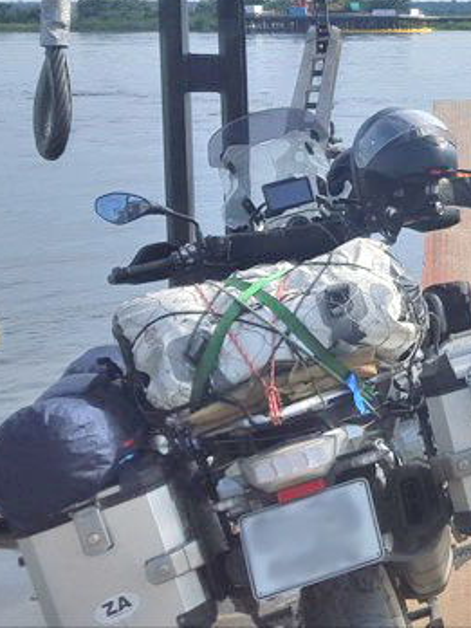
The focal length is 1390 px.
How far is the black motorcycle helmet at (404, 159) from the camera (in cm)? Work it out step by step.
Edge pixels: (349, 155), (458, 155)
True size ≈ 28.7 cm
Size in pixels = 458 − 349 = 109 px
Distance = focal length × true size / size in pixels = 1390 × 28.7 / 109 = 366.0 cm
